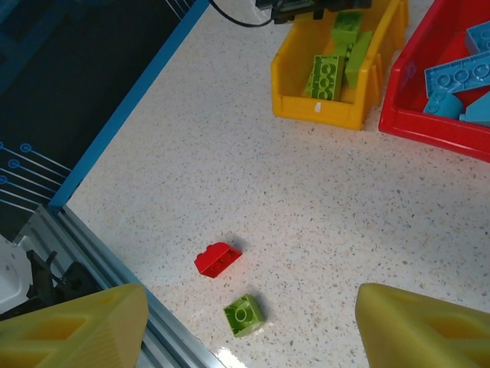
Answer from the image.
- Measure the sideways offset of the loose red lego from the jaws. Measure in inches. Leave out the unit. Positive means right.
= -1.3
- How far is it, along the gripper's heading, from the fingertips to the loose red lego? Measure in inches. Leave out the unit.
= 8.1
